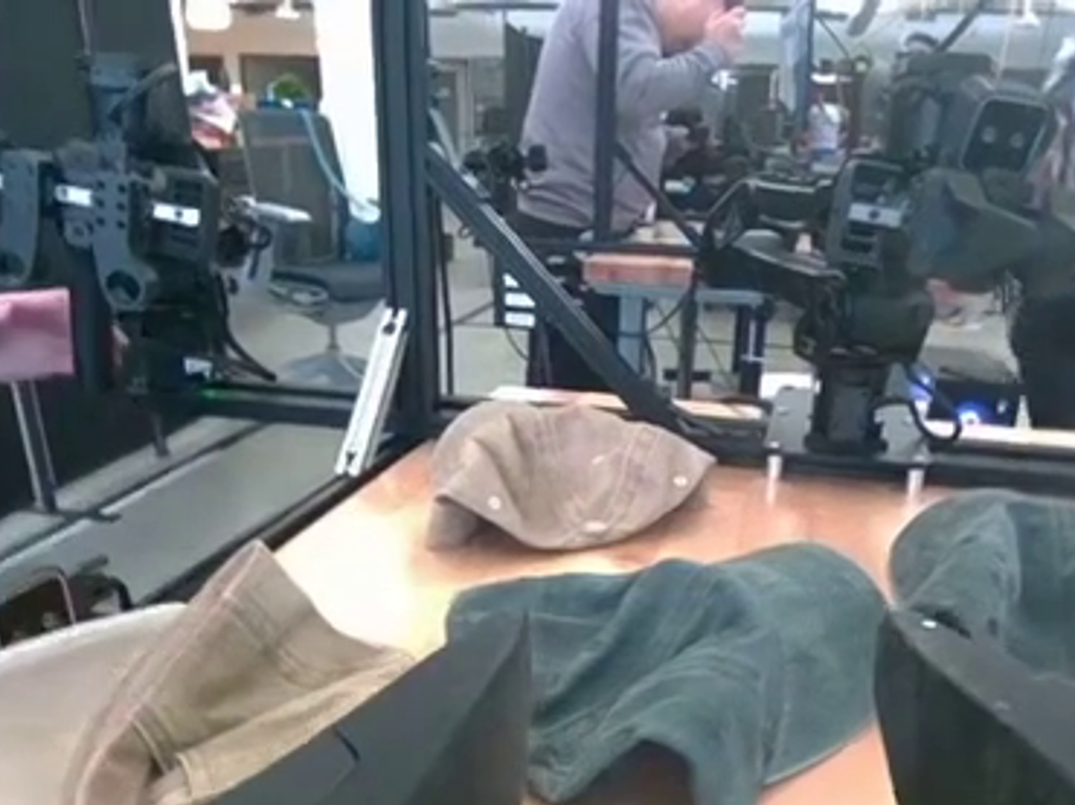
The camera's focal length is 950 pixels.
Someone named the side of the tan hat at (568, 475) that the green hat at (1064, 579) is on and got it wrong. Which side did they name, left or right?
left
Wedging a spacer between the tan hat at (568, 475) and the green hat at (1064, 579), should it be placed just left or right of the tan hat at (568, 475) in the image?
right
